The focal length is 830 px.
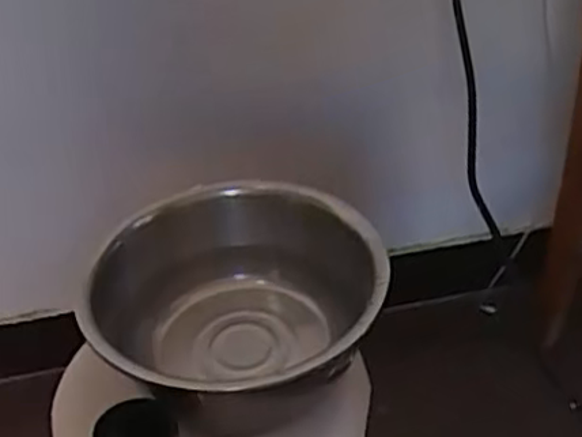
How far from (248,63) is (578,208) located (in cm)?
55.6

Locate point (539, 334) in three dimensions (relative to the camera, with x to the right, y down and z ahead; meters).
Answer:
(0.370, 0.172, 1.237)

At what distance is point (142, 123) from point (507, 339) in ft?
2.071

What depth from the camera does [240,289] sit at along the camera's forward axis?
0.729 m

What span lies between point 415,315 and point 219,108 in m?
0.438

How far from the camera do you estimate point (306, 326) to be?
0.693 metres

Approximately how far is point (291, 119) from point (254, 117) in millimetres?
62

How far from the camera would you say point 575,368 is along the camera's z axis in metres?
1.186

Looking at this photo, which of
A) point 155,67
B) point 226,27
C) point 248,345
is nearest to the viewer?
point 248,345

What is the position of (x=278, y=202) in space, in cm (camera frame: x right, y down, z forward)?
(-1.1, -1.4, 70.9)

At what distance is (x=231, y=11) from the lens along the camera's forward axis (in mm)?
834

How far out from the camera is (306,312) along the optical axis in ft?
2.310

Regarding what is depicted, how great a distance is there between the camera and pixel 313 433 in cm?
65.1

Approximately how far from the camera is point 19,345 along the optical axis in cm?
107.3

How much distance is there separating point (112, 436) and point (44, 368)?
1.665ft

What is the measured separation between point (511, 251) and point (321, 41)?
451 mm

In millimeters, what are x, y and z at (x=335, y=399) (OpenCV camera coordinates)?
(35, 144, 660)

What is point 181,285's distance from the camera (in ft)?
2.386

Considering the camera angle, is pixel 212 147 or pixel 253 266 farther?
pixel 212 147

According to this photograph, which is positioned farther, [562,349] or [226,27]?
[562,349]

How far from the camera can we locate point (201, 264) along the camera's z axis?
0.734 m

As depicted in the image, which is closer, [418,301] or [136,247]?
[136,247]

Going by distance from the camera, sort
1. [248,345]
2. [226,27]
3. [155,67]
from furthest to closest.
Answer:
[155,67] → [226,27] → [248,345]
